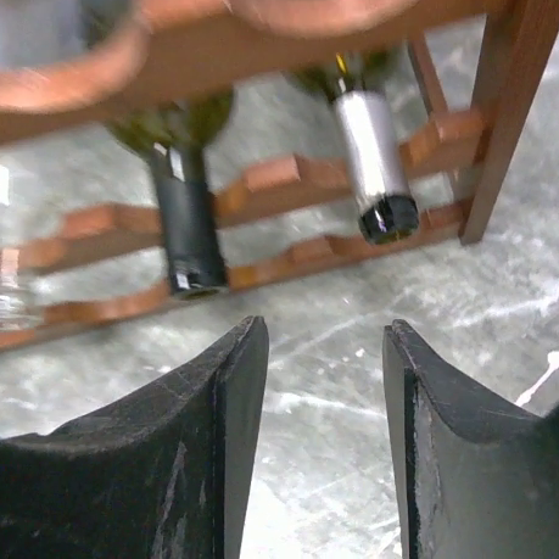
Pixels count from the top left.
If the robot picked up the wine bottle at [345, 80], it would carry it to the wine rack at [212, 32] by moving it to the left in the frame.
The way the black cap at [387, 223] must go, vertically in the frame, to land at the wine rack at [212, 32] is up.
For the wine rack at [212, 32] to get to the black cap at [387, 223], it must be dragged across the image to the right.
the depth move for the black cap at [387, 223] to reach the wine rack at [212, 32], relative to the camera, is closer
